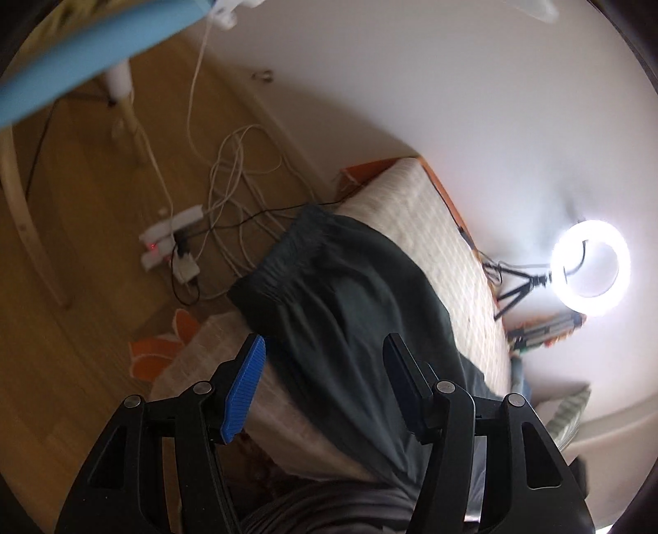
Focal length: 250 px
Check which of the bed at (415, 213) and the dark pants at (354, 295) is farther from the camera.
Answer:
the bed
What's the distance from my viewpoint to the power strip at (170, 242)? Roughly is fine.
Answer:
15 inches
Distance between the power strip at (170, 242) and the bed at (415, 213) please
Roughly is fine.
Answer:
16 inches
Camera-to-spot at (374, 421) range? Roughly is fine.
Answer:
6 inches
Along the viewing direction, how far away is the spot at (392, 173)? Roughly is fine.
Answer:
16 inches
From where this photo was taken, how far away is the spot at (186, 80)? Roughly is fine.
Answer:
21 inches
